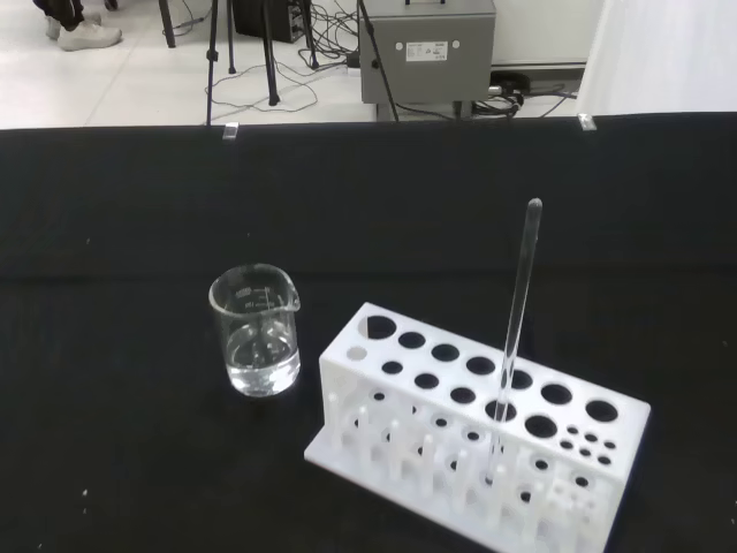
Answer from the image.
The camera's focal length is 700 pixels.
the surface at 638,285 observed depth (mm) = 726
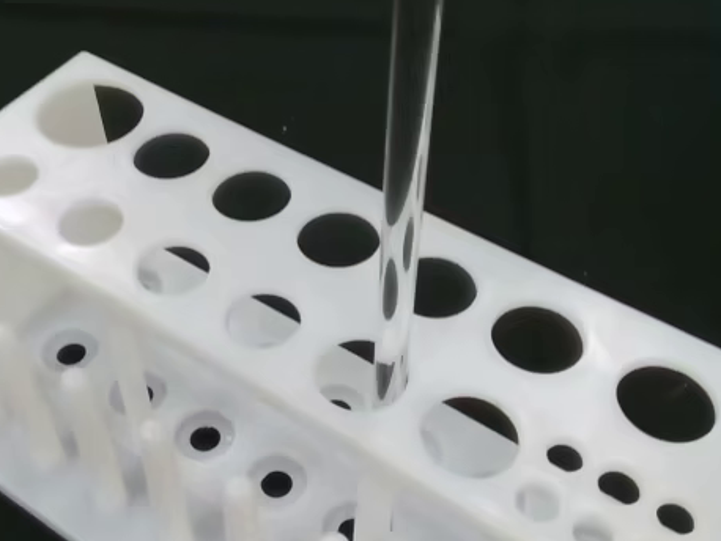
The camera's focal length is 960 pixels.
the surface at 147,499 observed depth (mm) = 288
